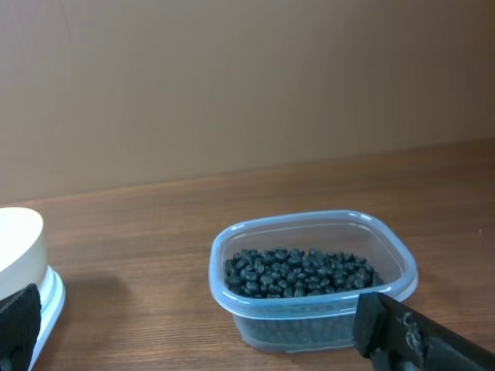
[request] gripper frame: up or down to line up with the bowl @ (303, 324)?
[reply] down
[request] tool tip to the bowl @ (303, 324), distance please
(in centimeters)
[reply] 18.9
